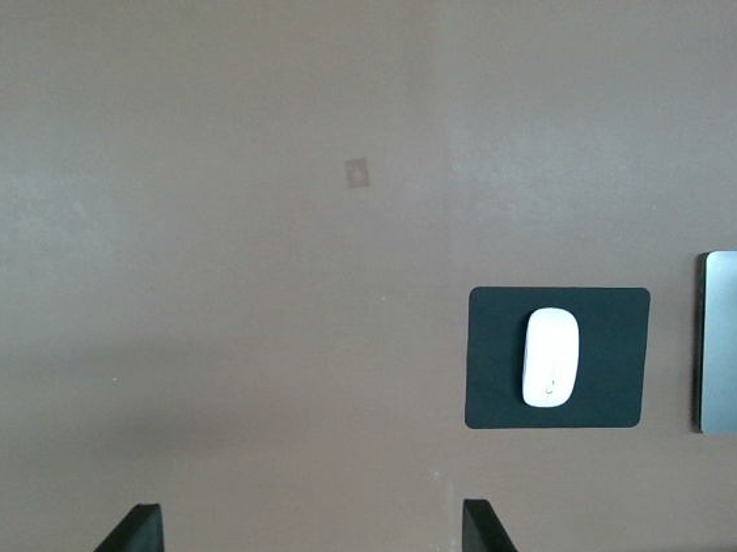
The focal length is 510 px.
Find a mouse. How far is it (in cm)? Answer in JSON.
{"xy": [550, 353], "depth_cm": 55.9}
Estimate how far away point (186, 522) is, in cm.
58.5
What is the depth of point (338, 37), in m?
0.519
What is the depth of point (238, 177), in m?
0.534
